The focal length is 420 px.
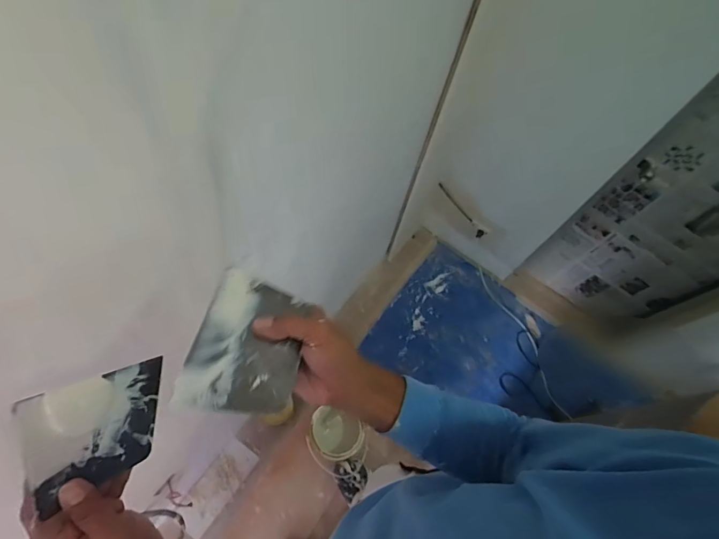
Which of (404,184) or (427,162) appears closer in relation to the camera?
(404,184)

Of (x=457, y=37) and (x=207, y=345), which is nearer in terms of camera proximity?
(x=207, y=345)

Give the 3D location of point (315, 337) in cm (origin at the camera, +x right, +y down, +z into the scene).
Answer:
(-4.0, 6.3, 39.1)

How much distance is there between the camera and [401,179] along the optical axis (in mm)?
1869

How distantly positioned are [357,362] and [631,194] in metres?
1.83

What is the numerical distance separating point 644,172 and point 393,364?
4.770 feet

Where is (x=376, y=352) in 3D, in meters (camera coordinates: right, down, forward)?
(0.097, 0.465, 2.358)

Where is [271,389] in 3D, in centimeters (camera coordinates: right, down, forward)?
(-7.7, 10.5, 37.0)

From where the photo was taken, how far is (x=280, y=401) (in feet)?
1.22

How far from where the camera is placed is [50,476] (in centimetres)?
32.4

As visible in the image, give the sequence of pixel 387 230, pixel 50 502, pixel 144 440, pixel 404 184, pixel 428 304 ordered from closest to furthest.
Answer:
1. pixel 50 502
2. pixel 144 440
3. pixel 404 184
4. pixel 387 230
5. pixel 428 304

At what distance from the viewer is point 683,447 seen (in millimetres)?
239

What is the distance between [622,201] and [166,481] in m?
2.08

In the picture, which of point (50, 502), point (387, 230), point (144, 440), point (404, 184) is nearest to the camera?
point (50, 502)

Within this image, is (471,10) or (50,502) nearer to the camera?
(50,502)

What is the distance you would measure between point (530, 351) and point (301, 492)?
5.388 ft

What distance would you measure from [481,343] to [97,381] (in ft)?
7.40

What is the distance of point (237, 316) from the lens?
1.311 ft

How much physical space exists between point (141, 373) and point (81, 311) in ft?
0.89

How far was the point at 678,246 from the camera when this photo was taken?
5.688 feet

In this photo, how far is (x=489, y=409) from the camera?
0.47 m

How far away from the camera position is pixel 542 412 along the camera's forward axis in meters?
2.35

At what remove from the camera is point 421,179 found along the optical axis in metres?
2.34
